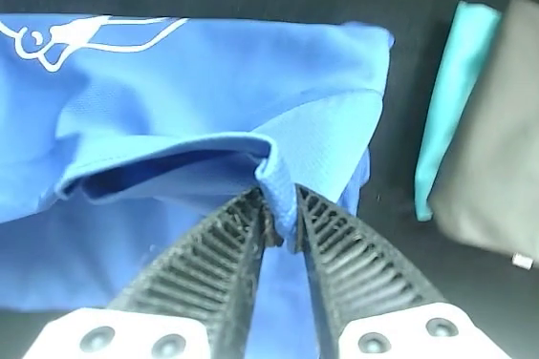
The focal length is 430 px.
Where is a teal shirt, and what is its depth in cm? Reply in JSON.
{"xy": [454, 92], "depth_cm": 28.5}
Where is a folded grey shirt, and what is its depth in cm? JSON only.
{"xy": [535, 169], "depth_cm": 24.3}
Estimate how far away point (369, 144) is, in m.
0.30
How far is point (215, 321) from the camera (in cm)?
8.2
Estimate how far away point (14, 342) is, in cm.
26.6
